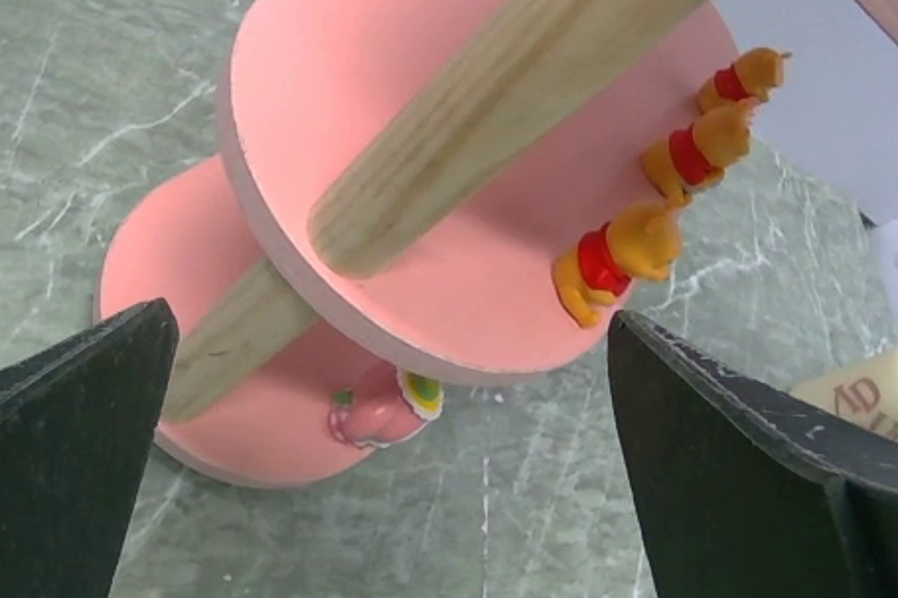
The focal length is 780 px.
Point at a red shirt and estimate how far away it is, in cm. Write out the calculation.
Location: (598, 265)
Endpoints: (588, 233), (611, 294)
Apparent size = √((611 − 588)² + (294 − 233)²) = 65 px
True size ≈ 2.3 cm
Distance from the camera = focal length × true size / apparent size = 780 × 2.3 / 65 = 27.6 cm
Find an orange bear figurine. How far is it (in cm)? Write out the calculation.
Location: (642, 243)
Endpoints: (561, 298), (677, 223)
Apparent size = √((677 − 561)² + (298 − 223)²) = 138 px
True size ≈ 4.8 cm
Distance from the camera = focal length × true size / apparent size = 780 × 4.8 / 138 = 27.1 cm
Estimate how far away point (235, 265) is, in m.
0.409
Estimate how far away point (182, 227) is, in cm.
40.1
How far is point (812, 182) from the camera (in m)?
0.954
